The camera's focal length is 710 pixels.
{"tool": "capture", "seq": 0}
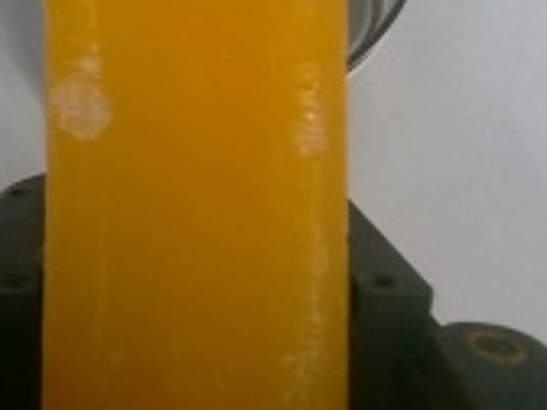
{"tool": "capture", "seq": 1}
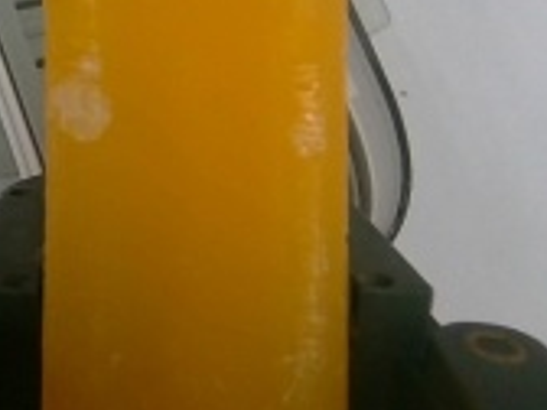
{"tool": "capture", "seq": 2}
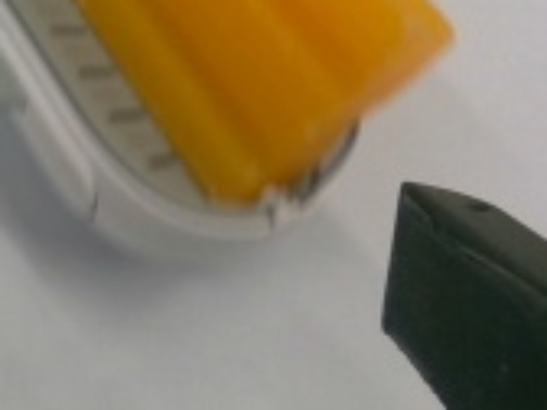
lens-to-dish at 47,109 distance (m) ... 0.181
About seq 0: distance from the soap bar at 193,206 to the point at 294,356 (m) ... 0.018
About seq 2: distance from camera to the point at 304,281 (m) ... 0.231
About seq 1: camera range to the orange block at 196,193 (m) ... 0.071
